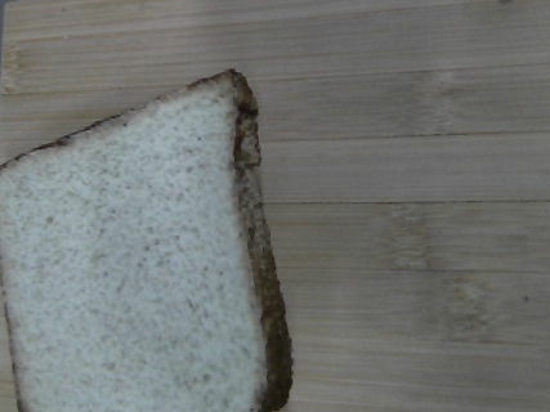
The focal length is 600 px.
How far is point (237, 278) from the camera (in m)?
0.151
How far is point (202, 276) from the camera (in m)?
0.154
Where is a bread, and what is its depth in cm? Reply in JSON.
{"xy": [150, 336], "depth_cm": 15.4}
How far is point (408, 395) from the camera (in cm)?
19.8
